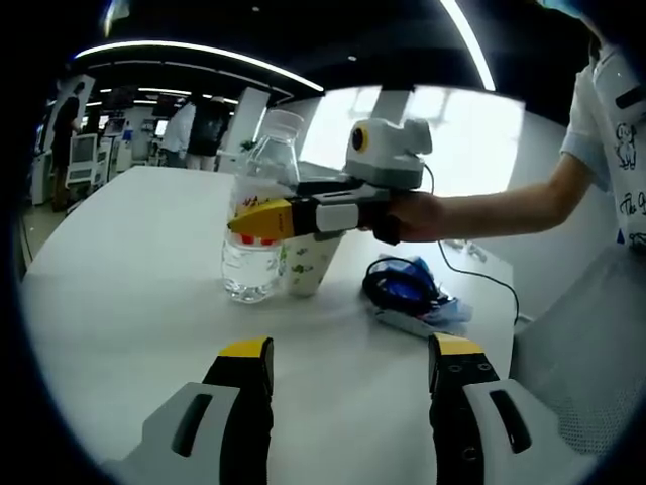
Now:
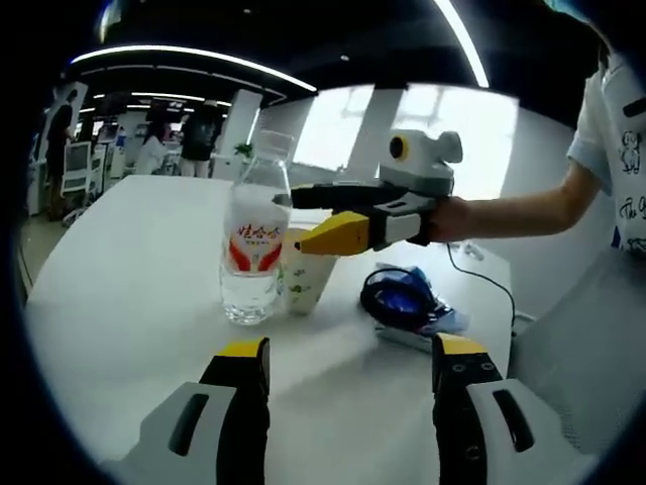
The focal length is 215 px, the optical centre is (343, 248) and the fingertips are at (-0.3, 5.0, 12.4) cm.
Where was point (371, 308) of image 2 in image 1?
[374, 296]
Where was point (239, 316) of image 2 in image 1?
[240, 294]
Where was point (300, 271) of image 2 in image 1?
[303, 249]
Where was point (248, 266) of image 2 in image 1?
[252, 239]
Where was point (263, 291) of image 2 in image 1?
[265, 268]
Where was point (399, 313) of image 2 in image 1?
[401, 300]
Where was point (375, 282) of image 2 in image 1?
[378, 271]
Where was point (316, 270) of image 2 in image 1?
[319, 250]
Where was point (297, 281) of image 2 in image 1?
[299, 260]
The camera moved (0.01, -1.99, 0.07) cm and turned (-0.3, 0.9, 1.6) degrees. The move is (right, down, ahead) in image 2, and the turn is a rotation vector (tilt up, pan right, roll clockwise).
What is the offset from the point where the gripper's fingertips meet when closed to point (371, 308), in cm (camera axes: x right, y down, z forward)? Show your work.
Same point in image 1: (374, 296)
Lens distortion: too large to triangulate
Depth: about 26.0 cm
Right of the camera: about 3.5 cm
Down from the camera: about 7.6 cm
Offset = (right, down, depth) - fingertips = (3.5, 7.6, 26.0) - (-0.3, 5.0, 12.4) = (3.8, 2.6, 13.6) cm
If I closed now, would that point be between the fingertips? no
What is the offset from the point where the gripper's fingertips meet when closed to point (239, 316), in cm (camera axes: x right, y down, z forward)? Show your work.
Same point in image 1: (240, 294)
Lens distortion: too large to triangulate
Depth: about 18.3 cm
Right of the camera: about -10.1 cm
Down from the camera: about 6.6 cm
Offset = (right, down, depth) - fingertips = (-10.1, 6.6, 18.3) - (-0.3, 5.0, 12.4) = (-9.8, 1.6, 5.9) cm
If I closed now, would that point be between the fingertips? no
